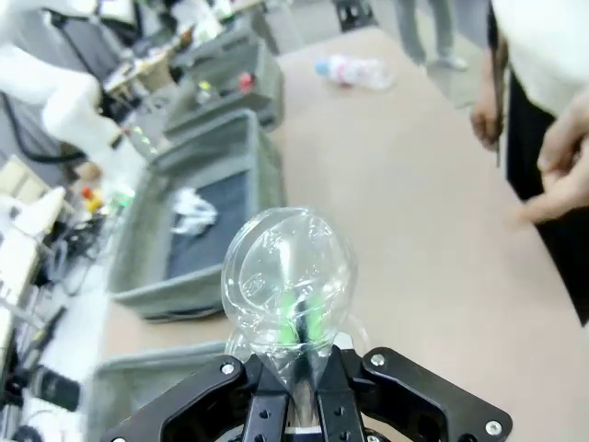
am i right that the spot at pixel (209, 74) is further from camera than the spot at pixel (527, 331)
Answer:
yes
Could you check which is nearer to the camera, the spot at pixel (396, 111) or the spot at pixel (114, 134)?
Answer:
the spot at pixel (396, 111)
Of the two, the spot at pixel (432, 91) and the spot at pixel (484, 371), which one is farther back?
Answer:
the spot at pixel (432, 91)
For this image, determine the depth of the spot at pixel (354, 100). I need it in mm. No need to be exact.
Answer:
about 562 mm
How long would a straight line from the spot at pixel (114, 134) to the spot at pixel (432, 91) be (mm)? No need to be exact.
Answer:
about 748 mm
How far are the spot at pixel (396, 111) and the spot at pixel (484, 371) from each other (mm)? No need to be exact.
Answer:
about 404 mm
